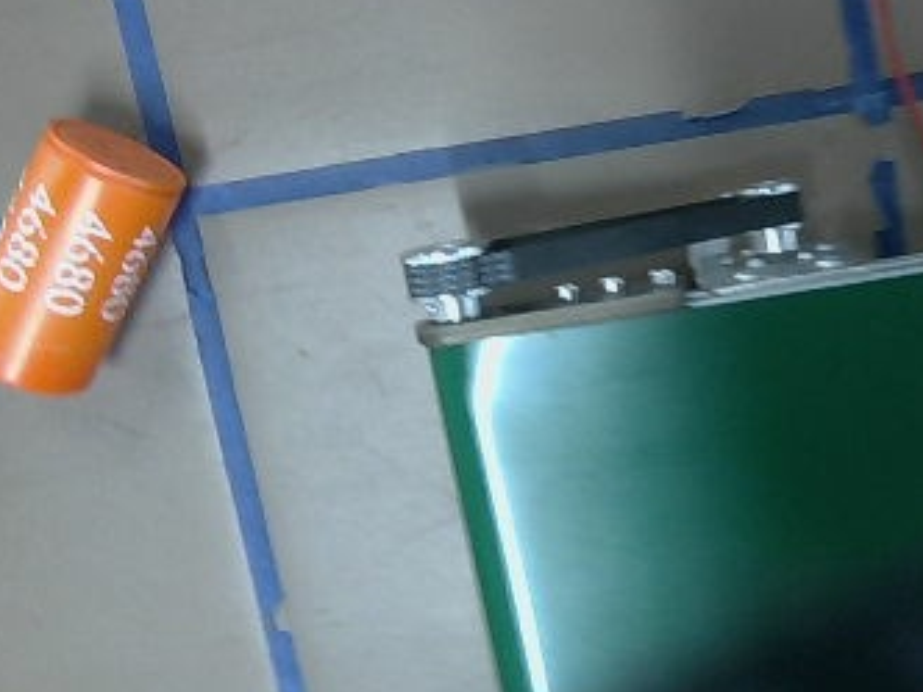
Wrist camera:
Query: Length of the smooth orange cylinder (longest side)? [centimetres]
Result: 8.9 cm
Query: Please tell me the depth of the smooth orange cylinder as seen from the camera. [centimetres]
Result: 40.8 cm
